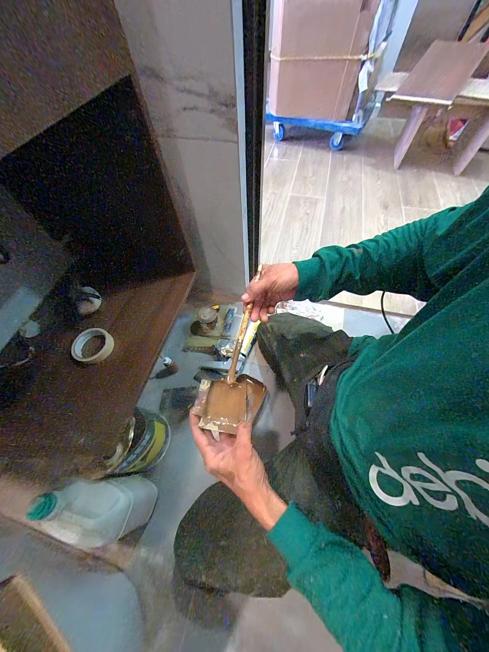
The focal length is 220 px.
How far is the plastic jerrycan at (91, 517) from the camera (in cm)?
52.0
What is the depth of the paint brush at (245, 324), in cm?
39.0
